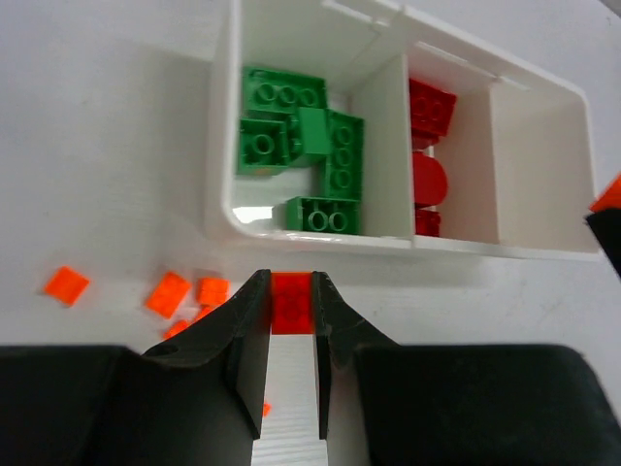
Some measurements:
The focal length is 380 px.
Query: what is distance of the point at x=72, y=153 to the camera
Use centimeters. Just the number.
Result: 20.9
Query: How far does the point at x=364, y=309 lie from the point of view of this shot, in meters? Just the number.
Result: 0.291
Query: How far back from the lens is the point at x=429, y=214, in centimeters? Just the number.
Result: 30.0
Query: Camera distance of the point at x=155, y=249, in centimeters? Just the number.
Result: 22.4
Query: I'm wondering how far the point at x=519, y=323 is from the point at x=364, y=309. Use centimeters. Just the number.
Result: 19.4
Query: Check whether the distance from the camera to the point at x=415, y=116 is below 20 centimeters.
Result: no
